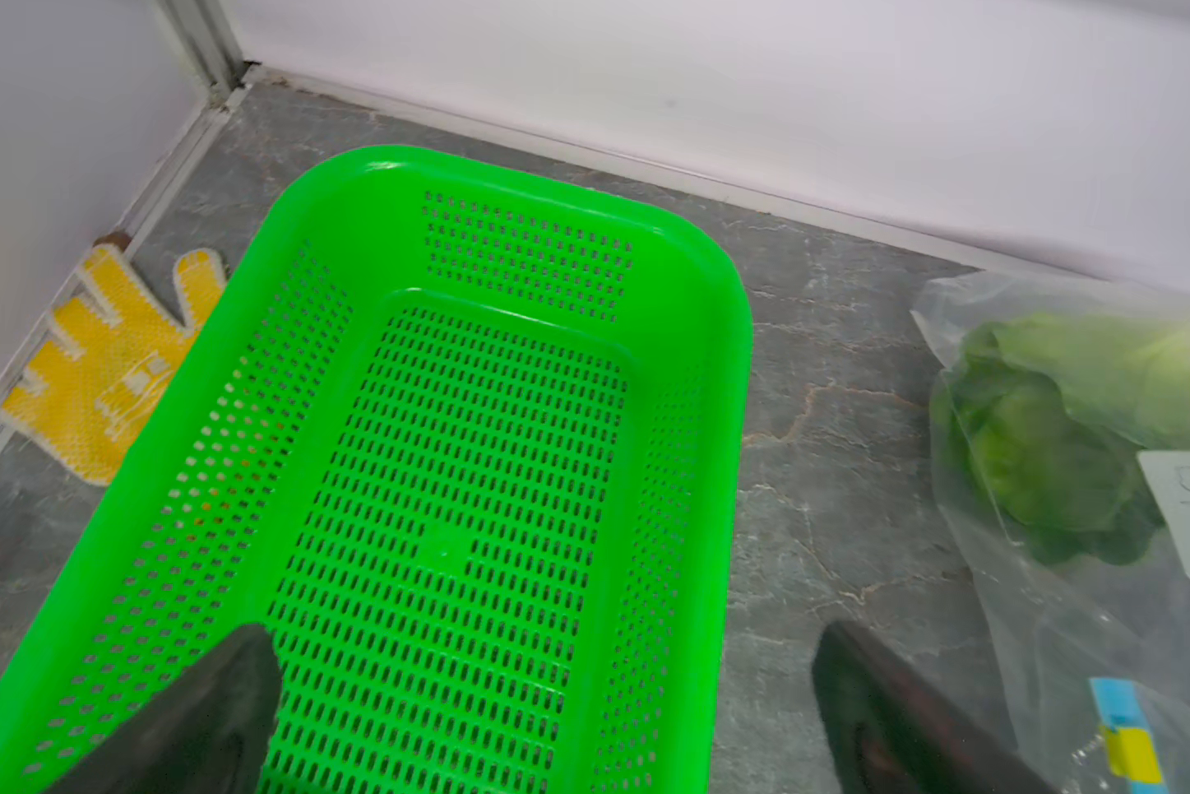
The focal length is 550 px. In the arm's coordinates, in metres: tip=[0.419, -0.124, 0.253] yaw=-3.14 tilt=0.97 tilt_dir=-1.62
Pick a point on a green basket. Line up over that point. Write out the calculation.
Green basket: at (738, 335)
Spot straight below the gripper: (502, 661)
Gap right in the picture ~ 0.115 m
Gap up in the picture ~ 0.137 m
Picture right, in the arm's axes = (cos(yaw), sin(yaw)) = (cos(-3.14), sin(-3.14)) = (-1.000, -0.002)
Picture up, in the arm's axes = (-sin(yaw), cos(yaw)) = (0.002, -1.000)
Move = gap right * picture right + gap up * picture up = 0.115 * (-1.000, -0.002) + 0.137 * (0.002, -1.000) = (-0.115, -0.137) m
Goal = tip + move = (0.419, -0.124) + (-0.115, -0.137) = (0.304, -0.261) m
Length of the move = sqrt((-0.115)**2 + (-0.137)**2) = 0.179 m
Lined up before moving (within 0.02 m)? 0.179 >= 0.02, so no
